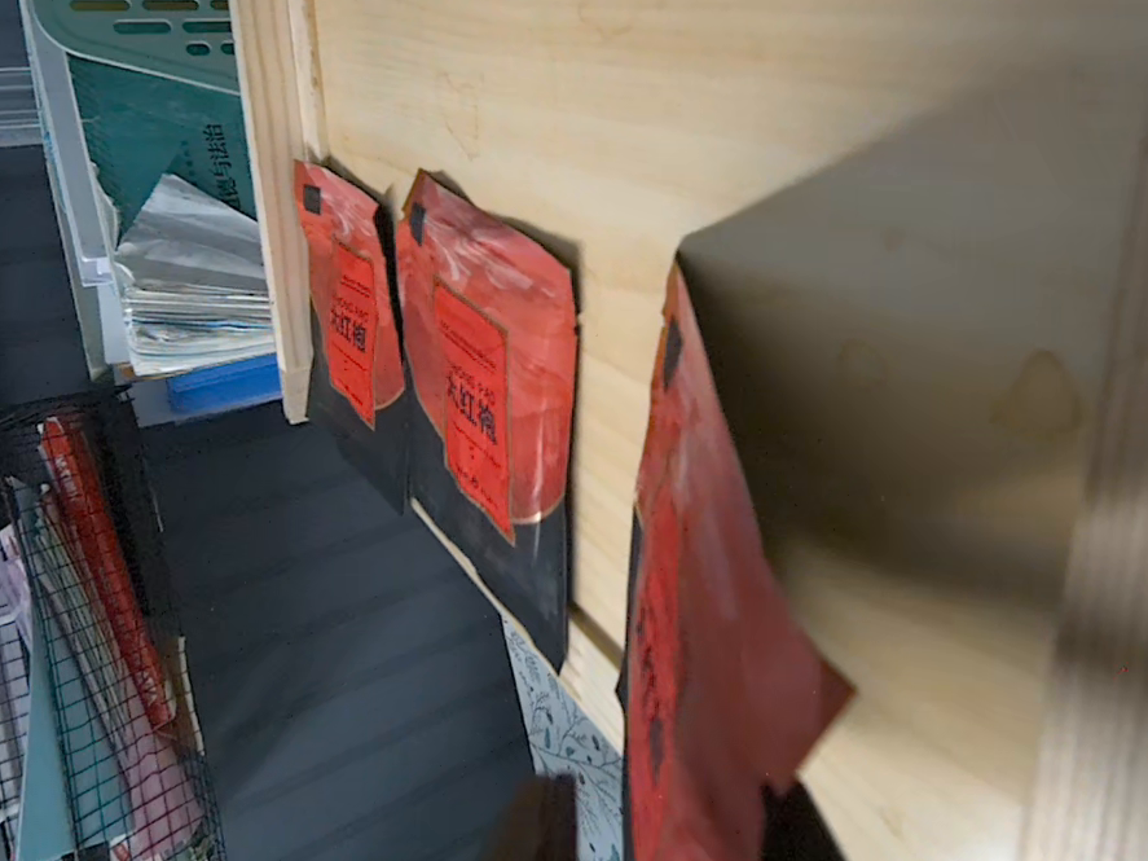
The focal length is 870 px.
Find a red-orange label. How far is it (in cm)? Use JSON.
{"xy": [475, 343], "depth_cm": 18.9}
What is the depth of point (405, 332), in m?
0.231
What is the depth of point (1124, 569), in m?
0.075
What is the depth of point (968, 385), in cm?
9.4
